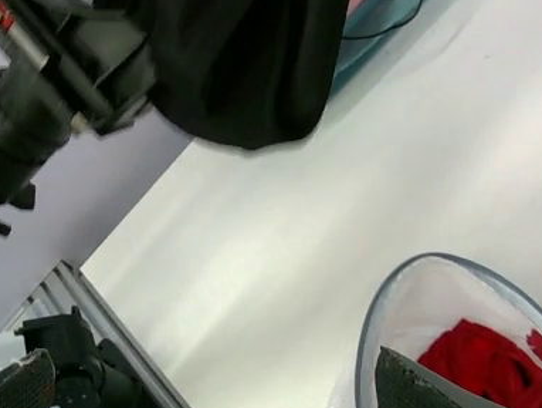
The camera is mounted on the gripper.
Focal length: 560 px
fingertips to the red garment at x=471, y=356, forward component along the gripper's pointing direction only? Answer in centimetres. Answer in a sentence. Projected onto the approach axis, the distance from the fingertips to the red garment at x=471, y=356 comes to 13.8 cm.
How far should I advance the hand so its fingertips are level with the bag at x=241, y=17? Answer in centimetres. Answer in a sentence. Along where the gripper points, the separation between its tips and the bag at x=241, y=17 is 18.7 cm.
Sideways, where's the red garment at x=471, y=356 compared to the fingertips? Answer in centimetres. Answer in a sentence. Relative to the jaws, the side-to-side position of the red garment at x=471, y=356 is 18.7 cm right.
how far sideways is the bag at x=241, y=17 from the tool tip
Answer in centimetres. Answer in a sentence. The side offset from the fingertips to the bag at x=241, y=17 works out to 1.4 cm right.
